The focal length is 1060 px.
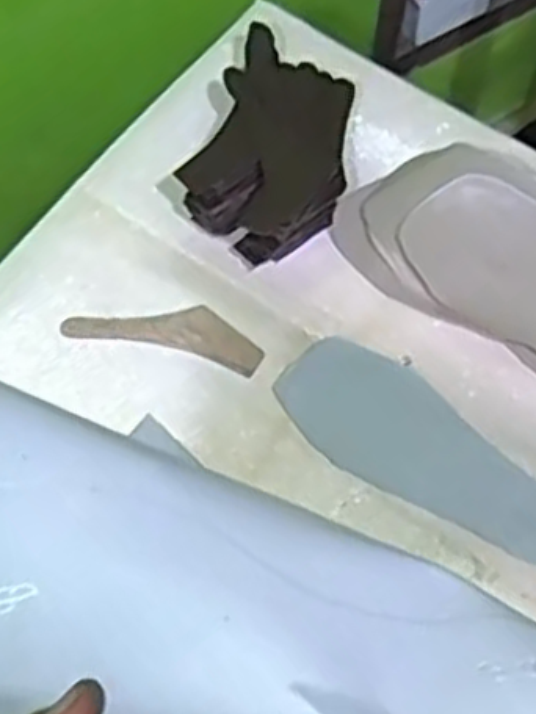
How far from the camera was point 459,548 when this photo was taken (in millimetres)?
742

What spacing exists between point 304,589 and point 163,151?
576 mm

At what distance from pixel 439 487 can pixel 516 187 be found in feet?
0.790

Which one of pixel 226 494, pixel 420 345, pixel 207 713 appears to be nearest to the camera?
pixel 207 713

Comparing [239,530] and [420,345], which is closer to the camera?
[239,530]

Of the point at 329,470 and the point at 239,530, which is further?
the point at 329,470

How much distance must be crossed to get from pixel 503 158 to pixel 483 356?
0.159 metres

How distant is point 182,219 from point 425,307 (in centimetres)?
20.3

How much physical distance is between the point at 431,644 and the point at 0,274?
536 mm

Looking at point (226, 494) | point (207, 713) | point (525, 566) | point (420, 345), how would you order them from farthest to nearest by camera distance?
point (420, 345), point (525, 566), point (226, 494), point (207, 713)

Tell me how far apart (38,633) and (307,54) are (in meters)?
0.652

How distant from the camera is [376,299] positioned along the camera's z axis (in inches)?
32.51

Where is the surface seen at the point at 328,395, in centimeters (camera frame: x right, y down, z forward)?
(4.4, 2.9, 78.0)

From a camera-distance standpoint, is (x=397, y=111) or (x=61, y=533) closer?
(x=61, y=533)

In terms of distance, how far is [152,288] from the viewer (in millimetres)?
830

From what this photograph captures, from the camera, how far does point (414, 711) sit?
0.351 meters

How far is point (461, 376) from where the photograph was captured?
799 mm

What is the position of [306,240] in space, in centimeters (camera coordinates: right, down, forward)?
(2.9, -8.9, 83.7)

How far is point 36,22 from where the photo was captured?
3.556 ft

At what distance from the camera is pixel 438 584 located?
400 mm

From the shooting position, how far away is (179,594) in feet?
1.150

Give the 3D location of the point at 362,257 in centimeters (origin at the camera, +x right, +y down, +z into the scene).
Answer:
(7.3, -7.6, 83.5)

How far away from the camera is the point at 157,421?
2.535 ft
